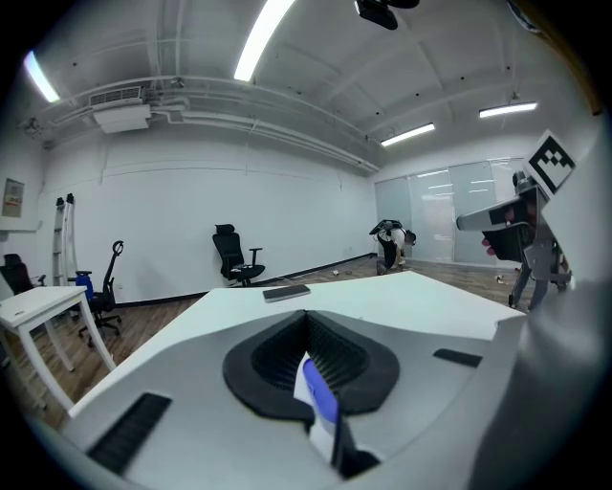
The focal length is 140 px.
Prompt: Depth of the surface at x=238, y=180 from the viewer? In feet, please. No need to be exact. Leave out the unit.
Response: 7

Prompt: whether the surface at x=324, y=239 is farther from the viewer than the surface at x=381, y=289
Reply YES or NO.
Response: YES

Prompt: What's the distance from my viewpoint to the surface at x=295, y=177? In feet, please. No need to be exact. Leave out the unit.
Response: 9

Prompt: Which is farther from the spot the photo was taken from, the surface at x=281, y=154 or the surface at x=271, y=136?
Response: surface at x=281, y=154

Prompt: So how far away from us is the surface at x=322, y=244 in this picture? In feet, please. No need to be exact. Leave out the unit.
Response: 11

